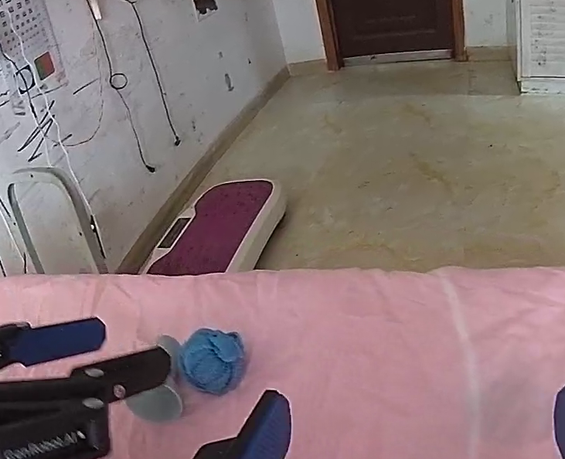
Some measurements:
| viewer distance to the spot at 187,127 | 209 centimeters |
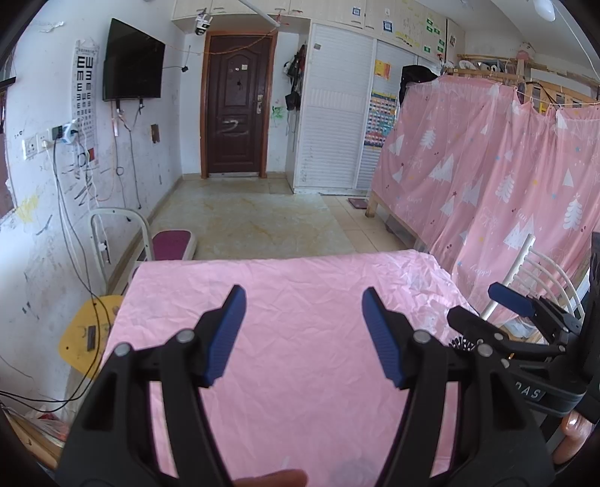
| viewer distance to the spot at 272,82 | 241 centimeters |
